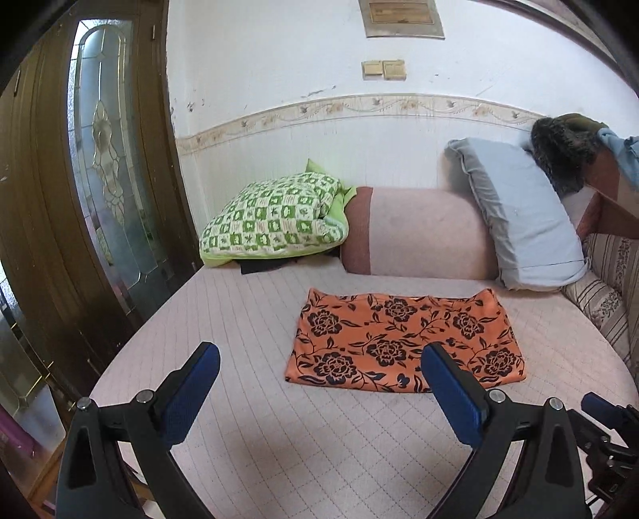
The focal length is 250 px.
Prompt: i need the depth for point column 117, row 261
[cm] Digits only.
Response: 77.6

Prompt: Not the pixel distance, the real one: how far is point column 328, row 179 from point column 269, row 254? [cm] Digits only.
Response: 33.5

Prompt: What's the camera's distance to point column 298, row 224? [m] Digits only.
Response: 0.644

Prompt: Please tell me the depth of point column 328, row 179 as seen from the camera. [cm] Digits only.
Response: 80.7

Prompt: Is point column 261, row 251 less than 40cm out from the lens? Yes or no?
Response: No.

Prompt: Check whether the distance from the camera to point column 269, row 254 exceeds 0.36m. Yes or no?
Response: Yes.

